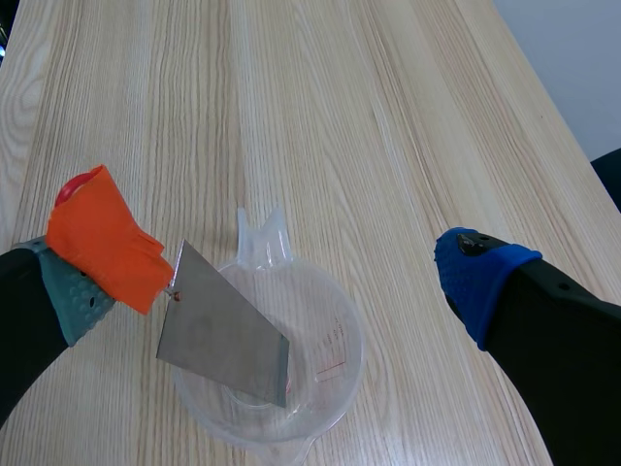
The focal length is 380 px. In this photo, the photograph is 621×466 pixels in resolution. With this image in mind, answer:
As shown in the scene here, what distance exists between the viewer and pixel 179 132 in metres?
0.333

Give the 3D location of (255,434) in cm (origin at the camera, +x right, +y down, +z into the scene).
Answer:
(-3.8, 12.8, 23.7)

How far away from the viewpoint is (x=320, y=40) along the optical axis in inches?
17.11

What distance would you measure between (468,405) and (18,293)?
11.20 inches

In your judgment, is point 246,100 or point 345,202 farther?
point 246,100

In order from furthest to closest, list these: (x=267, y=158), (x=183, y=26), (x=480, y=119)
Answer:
(x=480, y=119) > (x=183, y=26) > (x=267, y=158)

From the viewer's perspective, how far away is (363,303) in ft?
0.966

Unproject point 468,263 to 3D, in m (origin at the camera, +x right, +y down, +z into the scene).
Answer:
(0.040, 0.008, 0.099)

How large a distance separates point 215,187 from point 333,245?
0.108 m

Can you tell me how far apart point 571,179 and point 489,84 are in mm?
149

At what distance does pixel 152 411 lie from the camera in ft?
0.757

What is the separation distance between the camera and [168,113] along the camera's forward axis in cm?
34.1

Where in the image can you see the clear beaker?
(333, 335)

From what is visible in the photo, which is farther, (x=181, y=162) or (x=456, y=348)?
(x=181, y=162)

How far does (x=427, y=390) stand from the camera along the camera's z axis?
0.272 m

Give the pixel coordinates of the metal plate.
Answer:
[225,340]

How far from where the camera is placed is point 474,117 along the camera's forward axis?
1.404 ft

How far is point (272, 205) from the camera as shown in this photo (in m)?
0.318
